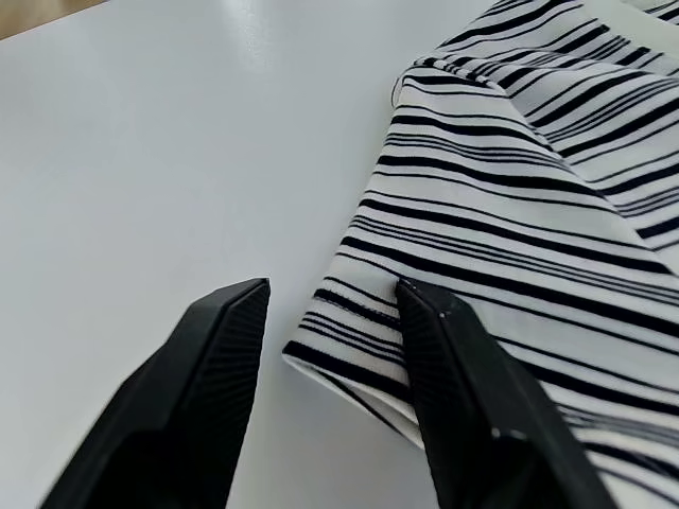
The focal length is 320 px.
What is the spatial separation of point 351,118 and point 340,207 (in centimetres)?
5.3

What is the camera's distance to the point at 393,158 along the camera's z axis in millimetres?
127

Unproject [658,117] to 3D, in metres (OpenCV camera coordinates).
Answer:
(0.113, -0.056, 0.113)

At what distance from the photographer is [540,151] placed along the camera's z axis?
0.369ft

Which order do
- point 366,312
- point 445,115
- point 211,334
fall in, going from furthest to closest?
point 445,115 → point 366,312 → point 211,334

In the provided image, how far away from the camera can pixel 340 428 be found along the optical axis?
0.081 meters

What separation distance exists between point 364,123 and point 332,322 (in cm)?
9.5

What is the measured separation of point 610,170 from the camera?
11.1 cm

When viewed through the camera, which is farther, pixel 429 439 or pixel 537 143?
pixel 537 143

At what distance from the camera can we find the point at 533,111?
0.131m

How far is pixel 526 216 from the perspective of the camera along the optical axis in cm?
10.4

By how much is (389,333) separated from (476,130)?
0.291 feet

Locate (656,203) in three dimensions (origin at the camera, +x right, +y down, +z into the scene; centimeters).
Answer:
(10.0, -2.2, 10.1)

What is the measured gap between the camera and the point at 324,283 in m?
0.103

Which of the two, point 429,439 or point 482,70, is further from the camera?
point 482,70

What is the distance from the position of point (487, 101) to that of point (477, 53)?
4.3 centimetres

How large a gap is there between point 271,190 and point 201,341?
86 mm

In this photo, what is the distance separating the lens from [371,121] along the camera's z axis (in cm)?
14.2

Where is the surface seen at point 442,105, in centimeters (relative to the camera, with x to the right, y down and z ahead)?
(4.3, -7.0, 13.5)

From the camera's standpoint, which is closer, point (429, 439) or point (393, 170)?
point (429, 439)

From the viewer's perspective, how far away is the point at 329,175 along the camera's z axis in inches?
5.12

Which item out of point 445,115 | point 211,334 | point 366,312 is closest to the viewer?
point 211,334

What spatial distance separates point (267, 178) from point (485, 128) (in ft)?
0.293
